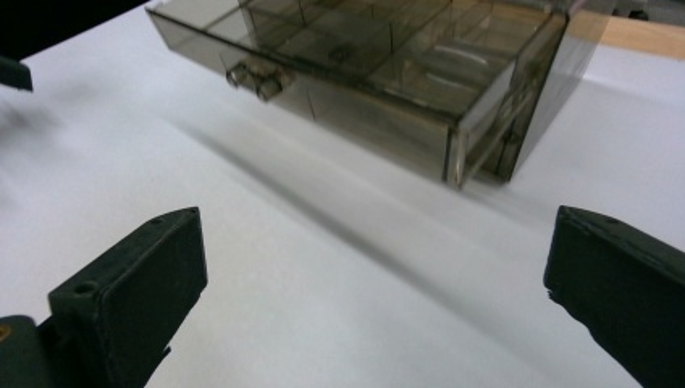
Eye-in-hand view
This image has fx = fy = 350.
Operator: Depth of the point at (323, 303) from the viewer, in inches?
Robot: Somewhere near 7.3 inches.
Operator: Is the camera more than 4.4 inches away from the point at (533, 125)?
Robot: yes
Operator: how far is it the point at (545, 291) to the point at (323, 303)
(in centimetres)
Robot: Roughly 11.2 centimetres.
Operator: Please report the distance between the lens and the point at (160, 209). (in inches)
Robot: It's 9.7 inches away.
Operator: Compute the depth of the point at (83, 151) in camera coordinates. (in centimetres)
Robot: Around 30.4 centimetres.
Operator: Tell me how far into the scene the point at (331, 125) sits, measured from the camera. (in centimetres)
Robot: Estimated at 16.8 centimetres.
